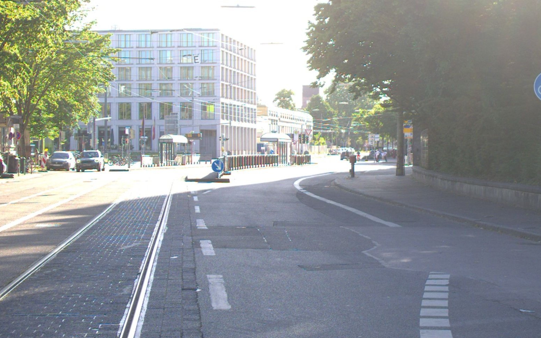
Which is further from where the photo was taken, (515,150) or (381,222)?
(515,150)

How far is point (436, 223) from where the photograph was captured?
2598 cm

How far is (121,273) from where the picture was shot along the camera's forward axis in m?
14.5

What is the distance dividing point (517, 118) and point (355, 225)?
9133 mm

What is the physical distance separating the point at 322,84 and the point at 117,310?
4931cm

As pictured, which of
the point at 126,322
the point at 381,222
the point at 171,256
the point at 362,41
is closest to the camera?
the point at 126,322

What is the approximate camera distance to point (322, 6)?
50.9m

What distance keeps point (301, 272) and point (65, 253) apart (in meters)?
3.97

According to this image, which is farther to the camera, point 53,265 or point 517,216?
point 517,216

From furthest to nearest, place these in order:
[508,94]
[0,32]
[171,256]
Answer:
[0,32], [508,94], [171,256]

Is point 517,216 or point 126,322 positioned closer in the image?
point 126,322

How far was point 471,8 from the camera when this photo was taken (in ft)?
102

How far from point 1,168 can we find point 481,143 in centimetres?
2438

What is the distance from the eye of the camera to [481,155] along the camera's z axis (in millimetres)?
39930

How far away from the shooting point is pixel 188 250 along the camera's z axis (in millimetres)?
17685

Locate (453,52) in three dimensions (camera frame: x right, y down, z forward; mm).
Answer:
(4927, -3129, 32517)

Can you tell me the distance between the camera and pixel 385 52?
49.2 m

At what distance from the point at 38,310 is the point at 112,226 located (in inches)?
465

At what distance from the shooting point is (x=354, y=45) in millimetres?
51168

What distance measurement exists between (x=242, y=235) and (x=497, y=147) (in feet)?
55.4

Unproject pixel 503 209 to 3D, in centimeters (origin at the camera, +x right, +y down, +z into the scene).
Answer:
(573, 99, 2971)

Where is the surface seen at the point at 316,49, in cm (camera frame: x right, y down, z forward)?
(192, -493, 4995)

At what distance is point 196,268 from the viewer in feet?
49.3
